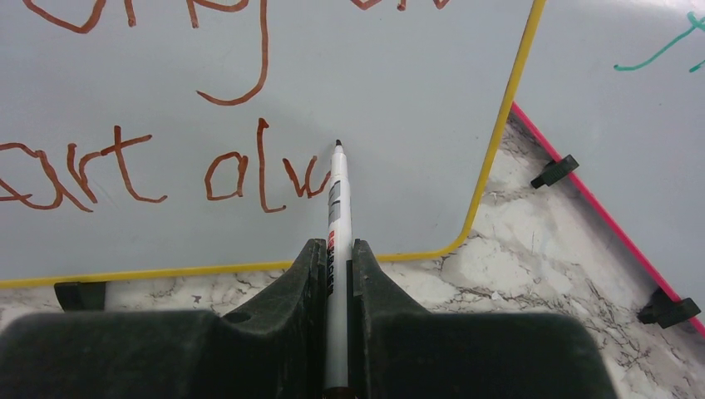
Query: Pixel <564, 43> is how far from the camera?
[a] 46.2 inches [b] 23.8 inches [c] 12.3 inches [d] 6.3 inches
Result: c
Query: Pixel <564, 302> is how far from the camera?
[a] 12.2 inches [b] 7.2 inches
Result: a
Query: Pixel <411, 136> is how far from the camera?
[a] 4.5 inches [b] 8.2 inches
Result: b
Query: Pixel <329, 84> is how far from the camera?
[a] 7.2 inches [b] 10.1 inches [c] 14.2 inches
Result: a
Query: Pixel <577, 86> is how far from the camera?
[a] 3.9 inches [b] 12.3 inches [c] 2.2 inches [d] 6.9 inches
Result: b
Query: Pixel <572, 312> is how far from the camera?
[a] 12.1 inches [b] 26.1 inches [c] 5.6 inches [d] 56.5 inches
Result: a
